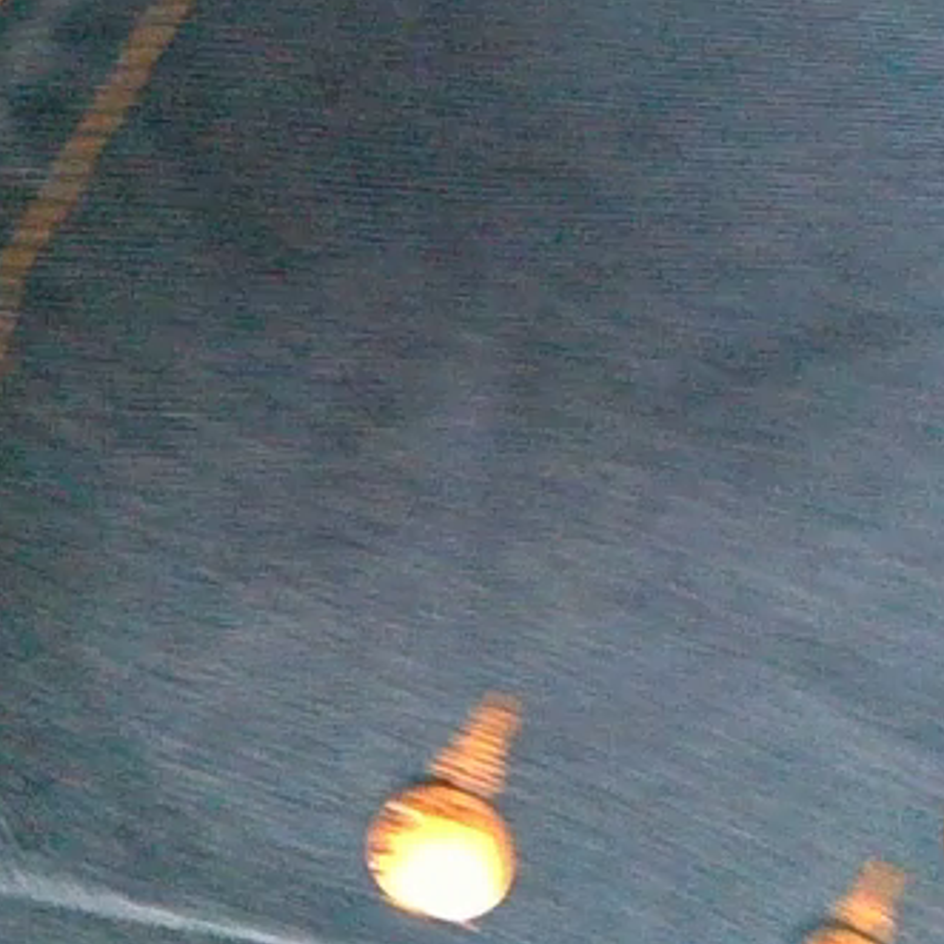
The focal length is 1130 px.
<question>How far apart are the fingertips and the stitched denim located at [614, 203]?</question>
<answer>roughly 9.5 centimetres</answer>
